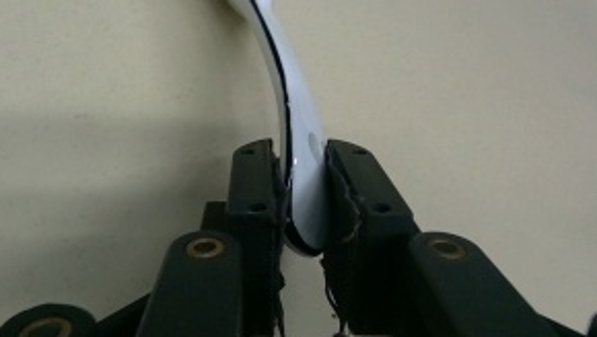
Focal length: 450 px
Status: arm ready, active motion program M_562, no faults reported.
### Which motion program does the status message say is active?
M_562

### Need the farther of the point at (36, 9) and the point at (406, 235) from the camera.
the point at (36, 9)

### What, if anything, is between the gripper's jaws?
A smooth white object with a dark edge, possibly a utensil handle, is between the jaws.

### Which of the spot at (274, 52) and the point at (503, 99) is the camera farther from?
the point at (503, 99)

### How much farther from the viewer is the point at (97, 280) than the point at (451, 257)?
~2.1 cm

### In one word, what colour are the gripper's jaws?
Black

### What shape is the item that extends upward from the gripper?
Long, narrow and gently curved

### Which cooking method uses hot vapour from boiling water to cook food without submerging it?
Steaming

